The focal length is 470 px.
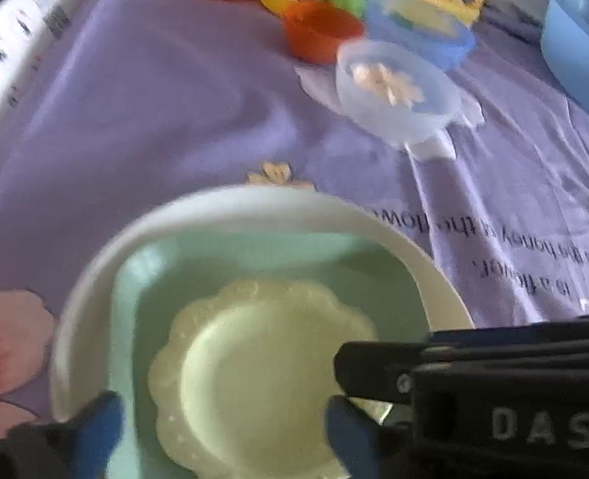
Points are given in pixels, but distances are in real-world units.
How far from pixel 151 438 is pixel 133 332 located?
0.155ft

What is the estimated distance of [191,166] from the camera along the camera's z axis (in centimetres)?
26.1

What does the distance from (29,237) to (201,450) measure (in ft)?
0.464

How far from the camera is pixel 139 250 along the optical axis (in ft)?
0.657

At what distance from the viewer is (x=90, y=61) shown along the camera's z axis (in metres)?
0.306

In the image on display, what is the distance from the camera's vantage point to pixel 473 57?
17.79 inches

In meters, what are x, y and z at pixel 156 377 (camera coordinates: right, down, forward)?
(-0.055, 0.056, 0.177)

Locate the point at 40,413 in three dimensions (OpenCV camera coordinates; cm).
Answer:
(-10.5, 7.2, 16.5)

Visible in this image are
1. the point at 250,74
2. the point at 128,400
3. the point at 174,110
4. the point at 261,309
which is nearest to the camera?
the point at 128,400

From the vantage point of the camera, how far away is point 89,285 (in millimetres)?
184

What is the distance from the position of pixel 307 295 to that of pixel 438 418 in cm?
12.7

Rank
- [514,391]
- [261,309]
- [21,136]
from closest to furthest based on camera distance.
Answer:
[514,391] < [261,309] < [21,136]

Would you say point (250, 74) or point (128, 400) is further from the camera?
point (250, 74)

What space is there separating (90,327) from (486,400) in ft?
0.508

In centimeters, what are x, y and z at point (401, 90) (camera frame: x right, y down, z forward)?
(8.6, -11.6, 34.8)

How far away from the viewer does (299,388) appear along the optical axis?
0.188m

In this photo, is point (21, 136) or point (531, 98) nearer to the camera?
point (21, 136)

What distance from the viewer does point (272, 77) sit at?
1.087 ft

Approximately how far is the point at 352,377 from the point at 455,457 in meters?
0.079

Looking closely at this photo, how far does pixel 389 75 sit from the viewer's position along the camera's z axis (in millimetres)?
347

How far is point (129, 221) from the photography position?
0.756 ft

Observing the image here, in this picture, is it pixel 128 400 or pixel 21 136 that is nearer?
pixel 128 400

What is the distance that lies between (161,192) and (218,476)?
0.151 meters
